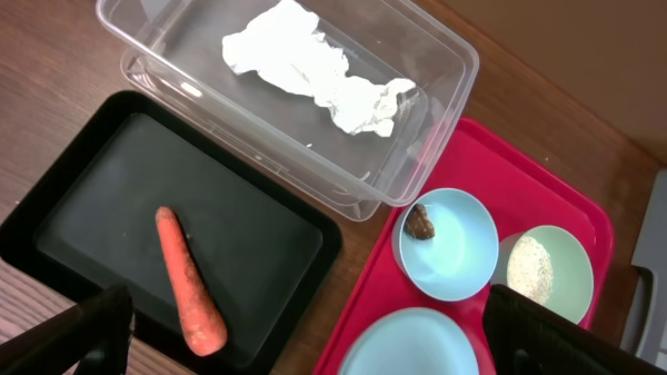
In terms of the image's left and right, which way does the tissue go to reach the small blue bowl located at (448, 263)?
[a] right
[b] left
-> [a] right
I need the image direction: is the small blue bowl located at (448, 263) up or down from the tissue in this shot?
[a] down
[b] up
-> [a] down
